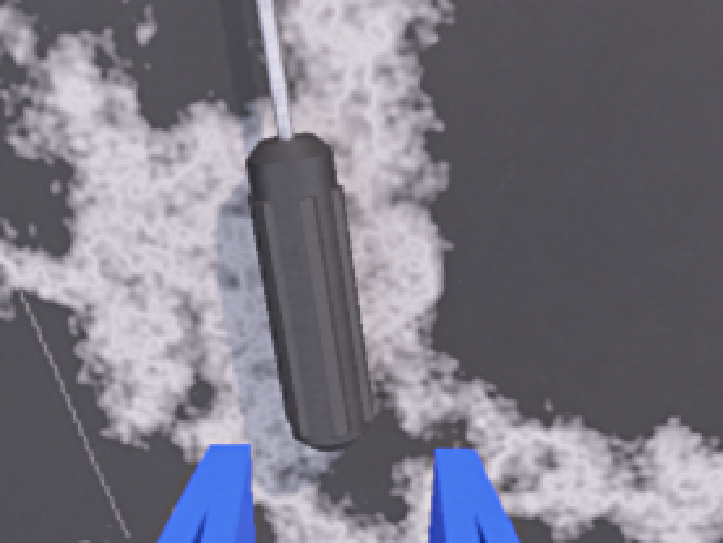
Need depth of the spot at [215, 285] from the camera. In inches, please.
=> 8.2 inches
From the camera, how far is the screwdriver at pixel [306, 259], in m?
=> 0.186 metres
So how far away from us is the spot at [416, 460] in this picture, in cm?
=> 21.7 centimetres
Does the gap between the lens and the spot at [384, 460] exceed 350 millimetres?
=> no
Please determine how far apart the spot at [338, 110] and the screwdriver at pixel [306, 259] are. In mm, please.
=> 31 millimetres
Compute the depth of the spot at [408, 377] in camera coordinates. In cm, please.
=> 21.1 centimetres
